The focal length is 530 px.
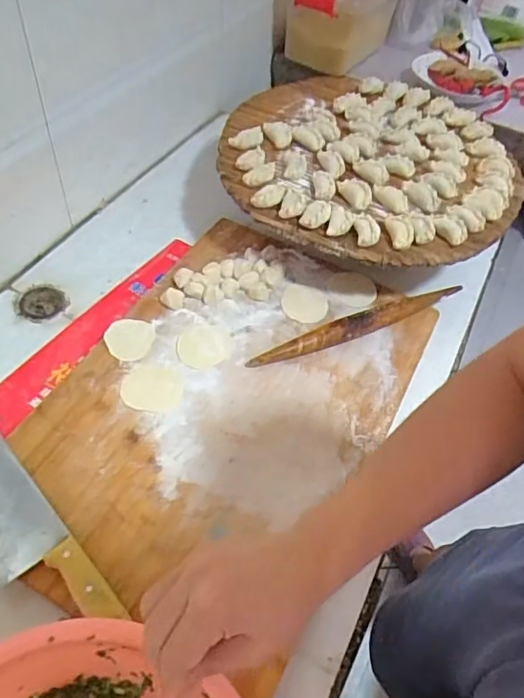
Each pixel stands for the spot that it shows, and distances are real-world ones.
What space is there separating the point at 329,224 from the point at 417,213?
0.128 meters

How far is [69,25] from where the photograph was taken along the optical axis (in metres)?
0.938

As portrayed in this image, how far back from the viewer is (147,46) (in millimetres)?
985

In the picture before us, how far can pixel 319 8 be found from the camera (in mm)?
1059

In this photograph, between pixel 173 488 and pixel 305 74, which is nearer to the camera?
pixel 173 488

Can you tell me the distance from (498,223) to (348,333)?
266mm

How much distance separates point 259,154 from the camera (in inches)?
31.14

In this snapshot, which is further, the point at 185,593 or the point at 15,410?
the point at 15,410

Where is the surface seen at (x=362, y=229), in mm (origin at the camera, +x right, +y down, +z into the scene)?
(131, -155, 690)

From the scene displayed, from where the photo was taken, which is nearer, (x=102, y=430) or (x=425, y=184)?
(x=102, y=430)

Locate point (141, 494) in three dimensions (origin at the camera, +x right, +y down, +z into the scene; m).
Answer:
(-0.128, 0.154, 0.564)

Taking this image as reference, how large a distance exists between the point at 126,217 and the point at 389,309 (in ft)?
1.501

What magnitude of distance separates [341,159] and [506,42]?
82.0 cm

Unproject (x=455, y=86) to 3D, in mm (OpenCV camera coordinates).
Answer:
(400, -542, 1101)

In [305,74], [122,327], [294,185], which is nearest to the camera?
[122,327]

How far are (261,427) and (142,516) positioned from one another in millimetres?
166

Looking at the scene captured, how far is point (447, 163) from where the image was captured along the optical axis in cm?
80.9

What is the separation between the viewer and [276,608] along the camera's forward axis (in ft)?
1.014

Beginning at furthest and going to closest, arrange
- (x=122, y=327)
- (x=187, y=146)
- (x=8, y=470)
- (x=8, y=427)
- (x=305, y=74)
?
1. (x=305, y=74)
2. (x=187, y=146)
3. (x=122, y=327)
4. (x=8, y=427)
5. (x=8, y=470)

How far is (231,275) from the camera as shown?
0.762 metres

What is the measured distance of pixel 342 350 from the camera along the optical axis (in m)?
0.711

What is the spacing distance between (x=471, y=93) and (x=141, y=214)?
2.401ft

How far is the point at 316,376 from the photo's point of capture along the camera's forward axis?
68.4 centimetres
